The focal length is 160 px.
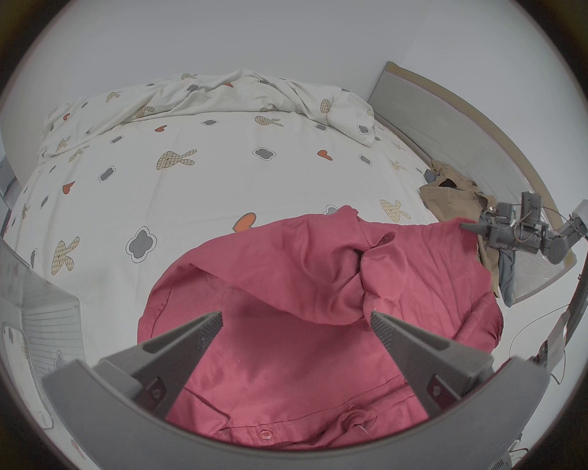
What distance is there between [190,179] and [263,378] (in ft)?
0.945

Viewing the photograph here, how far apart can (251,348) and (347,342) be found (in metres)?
0.101

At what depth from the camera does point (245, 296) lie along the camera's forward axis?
0.490ft

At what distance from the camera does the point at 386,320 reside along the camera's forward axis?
0.243 ft

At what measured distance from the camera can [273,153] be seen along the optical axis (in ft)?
1.013

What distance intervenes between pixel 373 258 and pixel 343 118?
50.5 centimetres

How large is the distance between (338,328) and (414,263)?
0.187 m

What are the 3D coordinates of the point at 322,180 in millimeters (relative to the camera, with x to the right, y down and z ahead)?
(57, -107, 295)

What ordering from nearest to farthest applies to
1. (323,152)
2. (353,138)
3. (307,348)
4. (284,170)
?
(307,348) → (284,170) → (323,152) → (353,138)

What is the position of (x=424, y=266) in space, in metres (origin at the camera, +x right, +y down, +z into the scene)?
(0.237, 0.055, 0.233)

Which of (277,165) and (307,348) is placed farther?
(277,165)

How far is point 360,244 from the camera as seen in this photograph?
157 mm

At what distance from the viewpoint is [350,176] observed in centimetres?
32.9

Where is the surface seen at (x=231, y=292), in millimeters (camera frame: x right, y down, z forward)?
(-61, 56, 146)

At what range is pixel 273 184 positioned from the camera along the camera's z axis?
0.844 ft

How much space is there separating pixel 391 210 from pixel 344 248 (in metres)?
0.221

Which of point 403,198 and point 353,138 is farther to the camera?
point 353,138

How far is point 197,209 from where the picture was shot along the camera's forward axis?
0.199 meters

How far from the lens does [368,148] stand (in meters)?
0.455

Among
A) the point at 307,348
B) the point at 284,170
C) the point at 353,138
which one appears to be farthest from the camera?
the point at 353,138

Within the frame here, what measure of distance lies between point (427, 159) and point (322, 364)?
103.2 cm

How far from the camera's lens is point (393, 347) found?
63 millimetres

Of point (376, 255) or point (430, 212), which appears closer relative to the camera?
point (376, 255)
